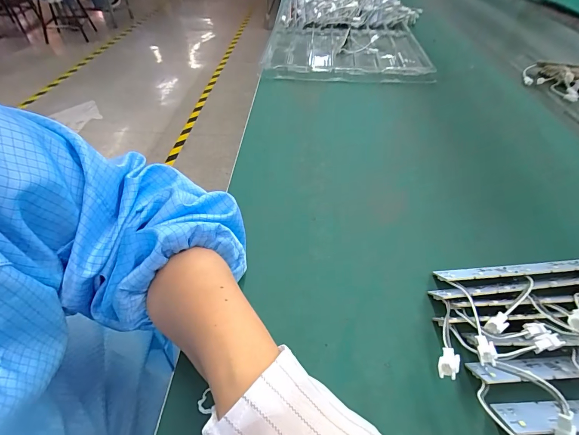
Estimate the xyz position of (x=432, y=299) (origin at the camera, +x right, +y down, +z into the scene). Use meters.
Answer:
(0.118, 0.068, 0.266)

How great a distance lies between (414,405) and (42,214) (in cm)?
26.5

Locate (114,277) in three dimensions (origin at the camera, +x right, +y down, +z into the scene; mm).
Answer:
(-113, 39, 210)

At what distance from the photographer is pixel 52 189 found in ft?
0.634

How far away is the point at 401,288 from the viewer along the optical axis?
0.275 m

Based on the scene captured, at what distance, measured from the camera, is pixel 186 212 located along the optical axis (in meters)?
0.230

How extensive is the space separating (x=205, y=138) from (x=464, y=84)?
5.100 feet

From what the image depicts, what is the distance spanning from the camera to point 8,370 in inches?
6.98

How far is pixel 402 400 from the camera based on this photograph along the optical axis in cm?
21.7

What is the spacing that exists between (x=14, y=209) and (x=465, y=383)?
0.975 ft

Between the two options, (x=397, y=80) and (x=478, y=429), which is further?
(x=397, y=80)

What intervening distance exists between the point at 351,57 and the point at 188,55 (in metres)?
2.243

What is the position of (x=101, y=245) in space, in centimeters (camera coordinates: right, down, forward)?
(-13.5, 2.0, 23.2)

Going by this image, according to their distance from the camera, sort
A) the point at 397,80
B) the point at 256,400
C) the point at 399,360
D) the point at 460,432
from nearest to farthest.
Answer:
the point at 256,400
the point at 460,432
the point at 399,360
the point at 397,80

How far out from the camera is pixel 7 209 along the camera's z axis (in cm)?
17.0

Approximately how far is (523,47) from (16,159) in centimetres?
139.8

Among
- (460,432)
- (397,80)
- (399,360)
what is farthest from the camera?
(397,80)

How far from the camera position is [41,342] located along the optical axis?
20.1 cm

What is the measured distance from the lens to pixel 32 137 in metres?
0.195

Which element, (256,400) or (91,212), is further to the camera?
(91,212)

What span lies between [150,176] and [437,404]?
26.9 centimetres

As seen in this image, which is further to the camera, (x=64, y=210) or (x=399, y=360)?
(x=399, y=360)

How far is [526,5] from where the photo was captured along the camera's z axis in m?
1.132
